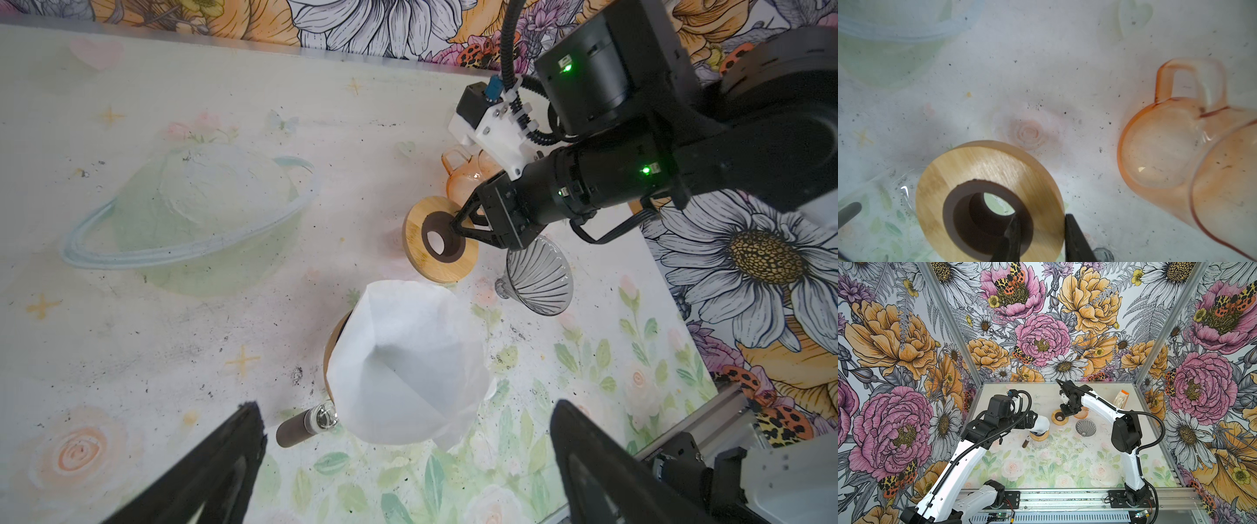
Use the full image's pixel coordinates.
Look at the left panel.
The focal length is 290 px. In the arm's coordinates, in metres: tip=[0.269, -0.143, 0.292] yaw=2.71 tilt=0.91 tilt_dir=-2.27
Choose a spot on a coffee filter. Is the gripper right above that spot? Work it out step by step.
Coffee filter: at (408, 358)
Going straight down, the gripper lands at: (352, 405)
Gap right in the picture ≈ 0.054 m
Gap up in the picture ≈ 0.031 m
Picture right, in the arm's axes = (cos(yaw), sin(yaw)) = (cos(2.71), sin(2.71)) = (-0.908, 0.418)
Picture up, in the arm's axes = (-sin(yaw), cos(yaw)) = (-0.418, -0.908)
Move = gap right × picture right + gap up × picture up = 0.054 × (-0.908, 0.418) + 0.031 × (-0.418, -0.908) = (-0.062, -0.006) m
Target = tip + move = (0.269, -0.143) + (-0.062, -0.006) = (0.207, -0.149) m
Distance to move = √((-0.062)² + (-0.006)²) = 0.062 m
Lined up (within 0.02 m)? 0.062 ≥ 0.02, so no
